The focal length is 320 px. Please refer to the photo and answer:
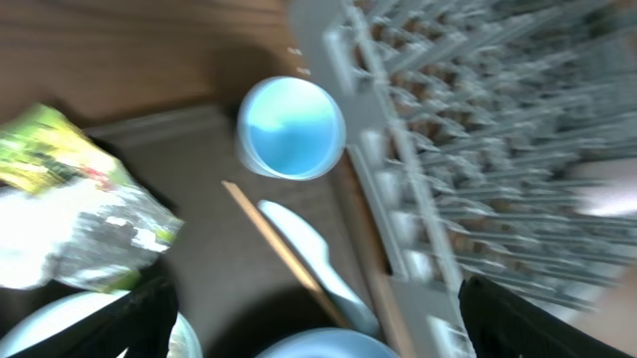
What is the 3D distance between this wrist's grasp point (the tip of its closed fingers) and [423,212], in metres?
0.19

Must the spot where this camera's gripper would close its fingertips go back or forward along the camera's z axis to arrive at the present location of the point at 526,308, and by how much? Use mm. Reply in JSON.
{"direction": "back", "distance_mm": 24}

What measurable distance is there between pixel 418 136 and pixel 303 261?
0.20 m

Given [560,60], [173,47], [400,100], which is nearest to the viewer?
[173,47]

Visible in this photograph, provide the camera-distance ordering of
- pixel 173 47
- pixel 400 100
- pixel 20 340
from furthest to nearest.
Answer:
1. pixel 400 100
2. pixel 173 47
3. pixel 20 340

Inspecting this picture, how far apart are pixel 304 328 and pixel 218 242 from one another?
119 mm

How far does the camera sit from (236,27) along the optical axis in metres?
0.32

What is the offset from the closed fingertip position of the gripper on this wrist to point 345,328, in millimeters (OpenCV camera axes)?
(26, 118, 232)

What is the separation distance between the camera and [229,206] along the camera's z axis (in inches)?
11.71

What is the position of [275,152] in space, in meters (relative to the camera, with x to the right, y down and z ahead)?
(-0.042, -0.025, 0.299)

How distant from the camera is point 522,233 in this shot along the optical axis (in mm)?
428

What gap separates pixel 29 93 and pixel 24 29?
0.05 meters

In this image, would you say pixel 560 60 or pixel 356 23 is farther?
pixel 560 60

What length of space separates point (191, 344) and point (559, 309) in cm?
45.8

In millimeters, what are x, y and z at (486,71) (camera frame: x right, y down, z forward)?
(220, -144, 427)

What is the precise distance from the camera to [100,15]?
27.4cm

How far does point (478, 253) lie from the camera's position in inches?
15.87

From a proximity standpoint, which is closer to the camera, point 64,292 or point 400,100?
point 64,292

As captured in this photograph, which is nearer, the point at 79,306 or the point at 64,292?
the point at 79,306

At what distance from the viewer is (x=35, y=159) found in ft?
0.75

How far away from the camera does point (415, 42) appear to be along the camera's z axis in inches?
15.19

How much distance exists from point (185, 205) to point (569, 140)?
0.53 m

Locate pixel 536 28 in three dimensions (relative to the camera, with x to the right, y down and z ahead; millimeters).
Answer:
(316, -221, 467)

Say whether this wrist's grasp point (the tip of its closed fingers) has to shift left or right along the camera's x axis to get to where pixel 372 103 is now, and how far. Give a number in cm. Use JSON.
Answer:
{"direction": "right", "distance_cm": 4.6}

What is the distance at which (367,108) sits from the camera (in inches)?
11.26

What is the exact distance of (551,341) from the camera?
0.199ft

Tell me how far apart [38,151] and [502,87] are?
1.658 feet
